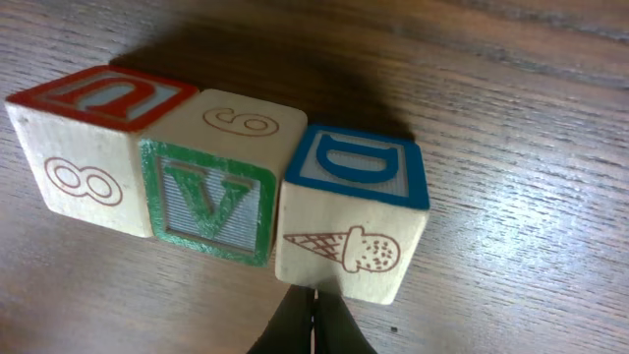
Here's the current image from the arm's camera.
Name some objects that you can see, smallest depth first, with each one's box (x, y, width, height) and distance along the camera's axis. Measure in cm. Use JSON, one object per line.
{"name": "wooden alphabet block", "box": [275, 126, 154, 178], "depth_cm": 6.0}
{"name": "wooden alphabet block", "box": [141, 89, 166, 177], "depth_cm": 6.2}
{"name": "wooden alphabet block", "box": [6, 66, 192, 171], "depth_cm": 6.4}

